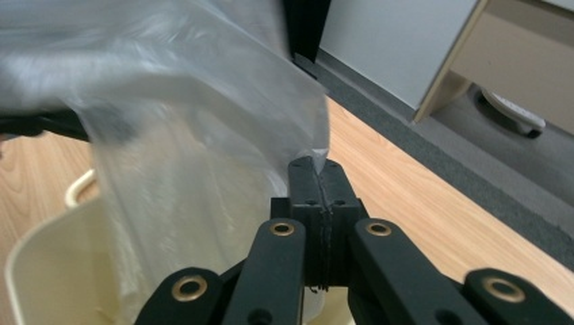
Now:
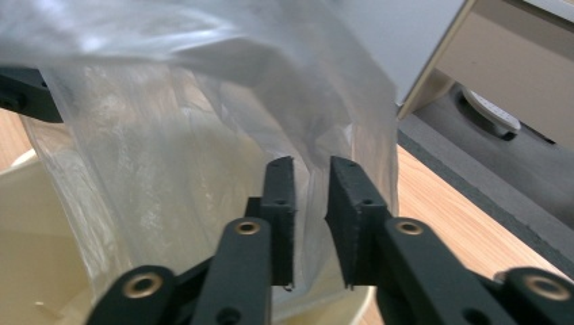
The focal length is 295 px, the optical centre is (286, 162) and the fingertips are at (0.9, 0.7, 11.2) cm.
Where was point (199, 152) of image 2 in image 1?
[217, 180]
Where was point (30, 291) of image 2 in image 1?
[88, 299]
